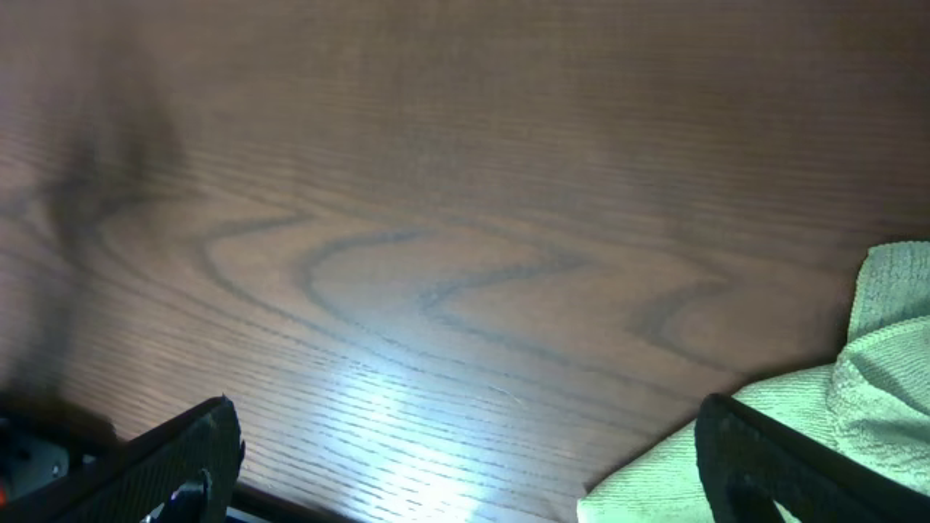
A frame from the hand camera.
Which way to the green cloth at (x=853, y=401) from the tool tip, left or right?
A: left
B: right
B
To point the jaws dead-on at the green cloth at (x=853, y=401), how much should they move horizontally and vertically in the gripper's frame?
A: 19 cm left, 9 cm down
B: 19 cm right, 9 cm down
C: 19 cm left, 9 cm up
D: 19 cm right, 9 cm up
B
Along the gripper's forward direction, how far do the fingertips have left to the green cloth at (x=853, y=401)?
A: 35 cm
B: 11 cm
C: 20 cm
B
